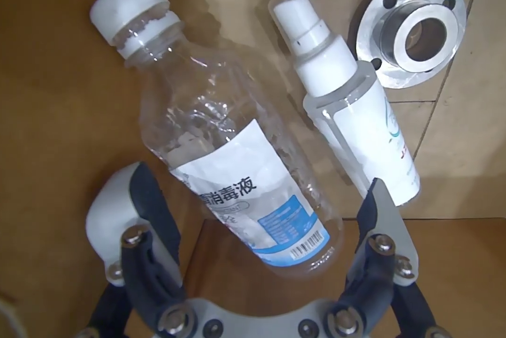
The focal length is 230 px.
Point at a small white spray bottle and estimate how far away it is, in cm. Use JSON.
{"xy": [346, 102], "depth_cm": 11.6}
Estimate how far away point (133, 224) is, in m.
0.089
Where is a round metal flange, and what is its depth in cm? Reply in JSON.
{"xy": [402, 45], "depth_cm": 11.0}
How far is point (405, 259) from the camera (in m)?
0.083
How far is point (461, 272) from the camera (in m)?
0.165
